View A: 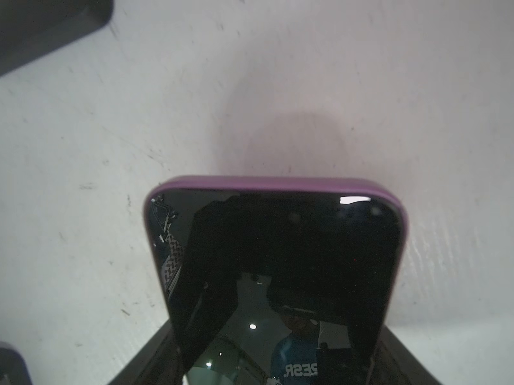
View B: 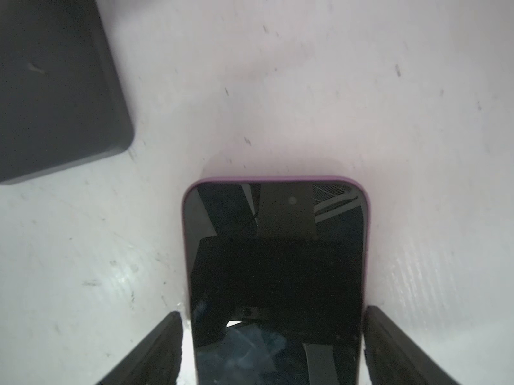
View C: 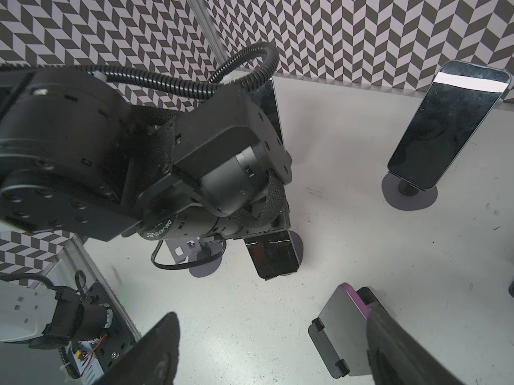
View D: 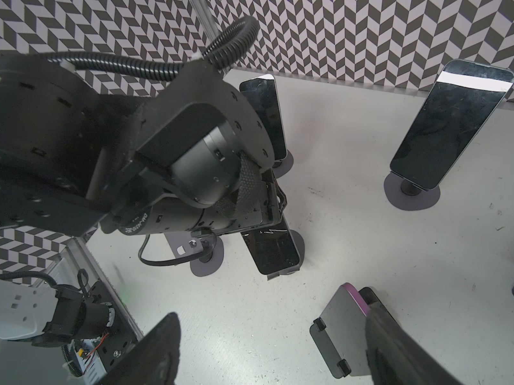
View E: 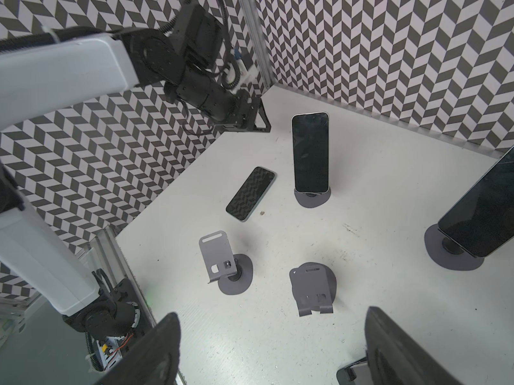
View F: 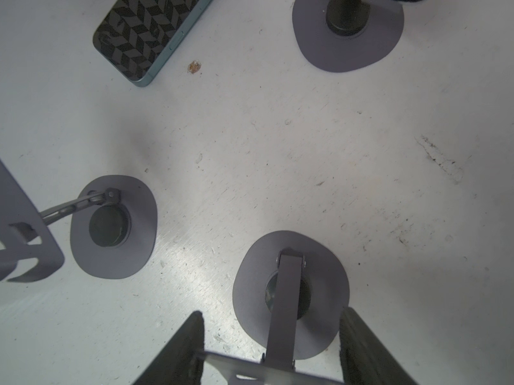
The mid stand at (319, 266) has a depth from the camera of 15.4 centimeters.
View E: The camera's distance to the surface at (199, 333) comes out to 42.6 centimeters.
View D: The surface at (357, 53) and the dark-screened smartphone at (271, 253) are 48.8 centimeters apart.
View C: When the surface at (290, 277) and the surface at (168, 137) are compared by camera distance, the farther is the surface at (290, 277).
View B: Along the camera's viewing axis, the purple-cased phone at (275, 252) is 8.4 centimeters out.
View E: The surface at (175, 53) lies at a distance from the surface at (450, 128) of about 57.7 centimeters.
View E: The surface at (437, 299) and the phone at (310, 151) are 31.5 centimeters apart.
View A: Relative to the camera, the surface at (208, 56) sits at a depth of 8.0 centimeters.
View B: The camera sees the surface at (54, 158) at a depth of 9.0 centimeters.
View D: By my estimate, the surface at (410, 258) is 32.0 centimeters from the camera.
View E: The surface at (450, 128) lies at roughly 47.3 centimeters from the camera.
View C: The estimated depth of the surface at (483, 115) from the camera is 24.5 centimeters.
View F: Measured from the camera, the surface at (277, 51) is 18.3 centimeters away.
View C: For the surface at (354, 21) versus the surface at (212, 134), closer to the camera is the surface at (212, 134).
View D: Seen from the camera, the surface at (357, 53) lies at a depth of 51.5 centimeters.
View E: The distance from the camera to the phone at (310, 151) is 42.1 centimeters.
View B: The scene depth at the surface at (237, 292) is 8.8 centimeters.
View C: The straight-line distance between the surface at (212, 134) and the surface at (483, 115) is 32.1 centimeters.
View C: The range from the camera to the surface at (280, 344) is 33.1 centimeters.
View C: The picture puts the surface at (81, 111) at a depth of 11.6 centimeters.
